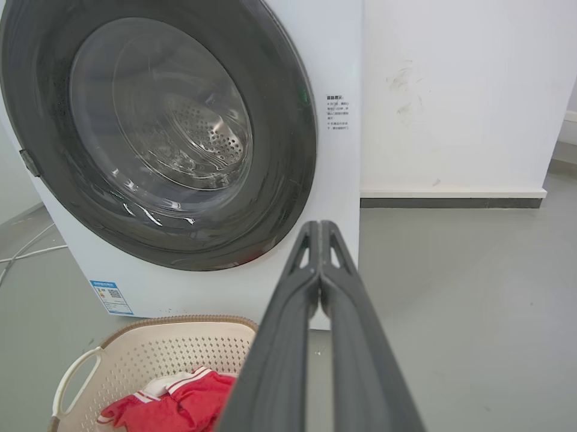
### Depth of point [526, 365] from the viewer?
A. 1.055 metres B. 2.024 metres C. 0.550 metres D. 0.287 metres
C

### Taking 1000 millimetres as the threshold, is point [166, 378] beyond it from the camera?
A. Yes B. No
B

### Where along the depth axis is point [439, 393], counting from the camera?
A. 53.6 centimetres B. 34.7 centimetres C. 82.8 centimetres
A

